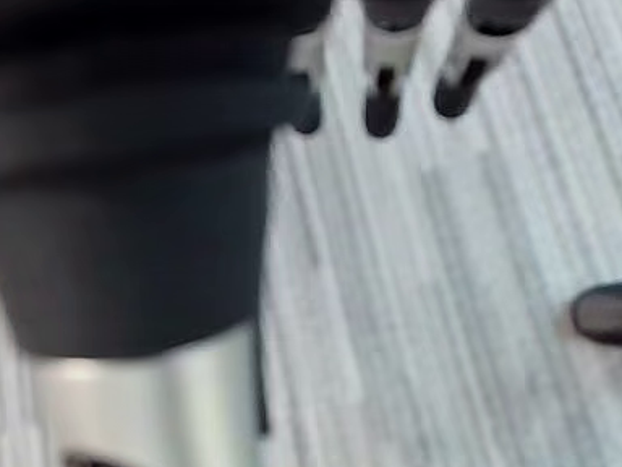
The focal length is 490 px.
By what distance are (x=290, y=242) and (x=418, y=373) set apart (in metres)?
0.211

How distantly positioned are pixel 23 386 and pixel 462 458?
2.003 feet

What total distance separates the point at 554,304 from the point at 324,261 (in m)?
0.250

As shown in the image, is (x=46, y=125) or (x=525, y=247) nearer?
(x=46, y=125)

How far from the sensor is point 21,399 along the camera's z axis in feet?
2.306

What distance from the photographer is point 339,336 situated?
559 millimetres

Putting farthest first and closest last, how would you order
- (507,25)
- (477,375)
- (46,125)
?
1. (477,375)
2. (507,25)
3. (46,125)

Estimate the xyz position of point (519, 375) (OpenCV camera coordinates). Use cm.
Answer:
(21.6, 14.7, 50.8)

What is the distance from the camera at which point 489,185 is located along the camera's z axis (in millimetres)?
543

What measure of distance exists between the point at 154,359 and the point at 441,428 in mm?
526

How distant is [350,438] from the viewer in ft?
1.756

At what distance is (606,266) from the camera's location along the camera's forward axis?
501 mm

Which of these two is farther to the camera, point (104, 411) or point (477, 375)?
point (477, 375)

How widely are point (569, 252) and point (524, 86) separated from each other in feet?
0.621

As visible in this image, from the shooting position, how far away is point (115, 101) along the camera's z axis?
44 millimetres

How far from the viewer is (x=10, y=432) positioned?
70.3 centimetres

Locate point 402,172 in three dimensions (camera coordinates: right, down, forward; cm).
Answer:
(10.6, -7.1, 57.1)

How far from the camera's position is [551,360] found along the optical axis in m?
0.503

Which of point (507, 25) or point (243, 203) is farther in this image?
point (507, 25)

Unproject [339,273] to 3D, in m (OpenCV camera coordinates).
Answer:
(0.033, 0.047, 0.572)

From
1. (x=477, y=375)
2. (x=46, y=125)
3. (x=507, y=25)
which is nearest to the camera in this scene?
(x=46, y=125)

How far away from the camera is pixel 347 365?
1.806 feet

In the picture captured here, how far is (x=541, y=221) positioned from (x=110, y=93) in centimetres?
55.0
